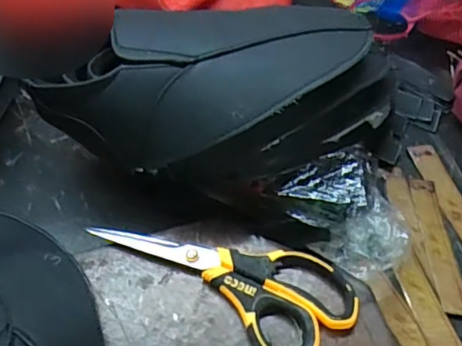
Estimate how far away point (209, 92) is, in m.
0.363
